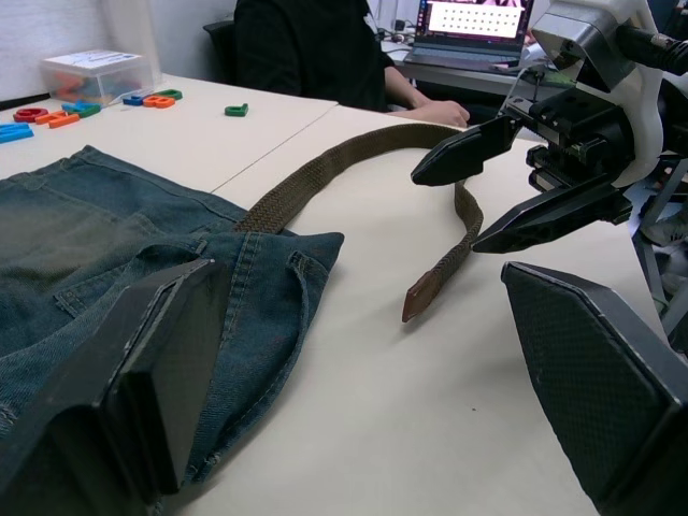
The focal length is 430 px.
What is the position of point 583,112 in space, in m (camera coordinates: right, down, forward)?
(0.131, -0.079, 0.225)

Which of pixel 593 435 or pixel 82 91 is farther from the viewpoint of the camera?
pixel 82 91

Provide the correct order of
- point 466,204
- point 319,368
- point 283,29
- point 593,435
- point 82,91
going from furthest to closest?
point 283,29
point 82,91
point 466,204
point 319,368
point 593,435

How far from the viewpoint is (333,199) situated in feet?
1.376

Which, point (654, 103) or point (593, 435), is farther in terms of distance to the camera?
point (654, 103)

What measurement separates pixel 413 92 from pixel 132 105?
2.130 ft

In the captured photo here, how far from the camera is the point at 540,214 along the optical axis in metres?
0.224

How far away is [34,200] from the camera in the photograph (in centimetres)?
38.3

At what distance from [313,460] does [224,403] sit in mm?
50

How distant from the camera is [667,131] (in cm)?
22.5

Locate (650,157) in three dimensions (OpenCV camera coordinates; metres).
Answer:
(0.164, -0.053, 0.219)

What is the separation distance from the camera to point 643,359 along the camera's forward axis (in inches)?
2.40

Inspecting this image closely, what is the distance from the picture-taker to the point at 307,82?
0.897 metres

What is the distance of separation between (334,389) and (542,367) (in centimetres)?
16.1

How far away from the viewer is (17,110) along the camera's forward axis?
1.906 ft

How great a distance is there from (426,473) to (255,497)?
7.8 cm

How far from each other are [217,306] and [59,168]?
45.0 cm

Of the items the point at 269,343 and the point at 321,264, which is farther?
the point at 321,264

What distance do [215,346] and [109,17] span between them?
839 mm

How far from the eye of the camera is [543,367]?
0.085 metres

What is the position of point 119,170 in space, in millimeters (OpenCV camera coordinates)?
(-229, -91, 438)

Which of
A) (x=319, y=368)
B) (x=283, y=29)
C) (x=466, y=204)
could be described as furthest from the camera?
(x=283, y=29)

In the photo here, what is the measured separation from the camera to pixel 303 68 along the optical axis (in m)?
0.887
